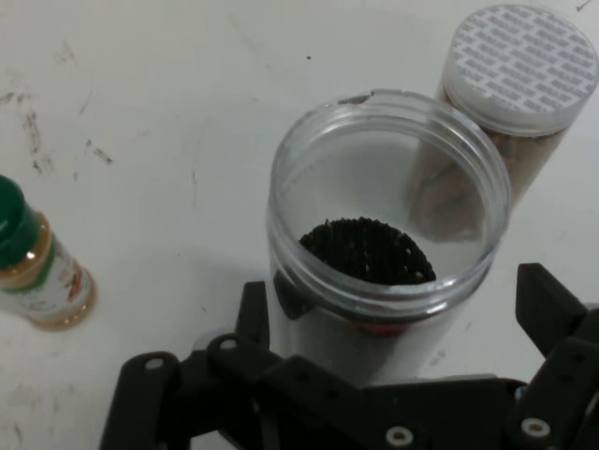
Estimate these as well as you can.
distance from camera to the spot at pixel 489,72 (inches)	9
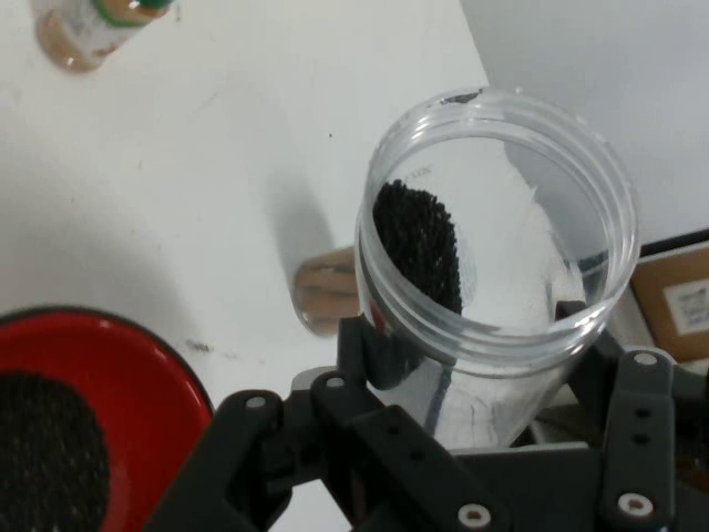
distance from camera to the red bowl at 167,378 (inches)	13
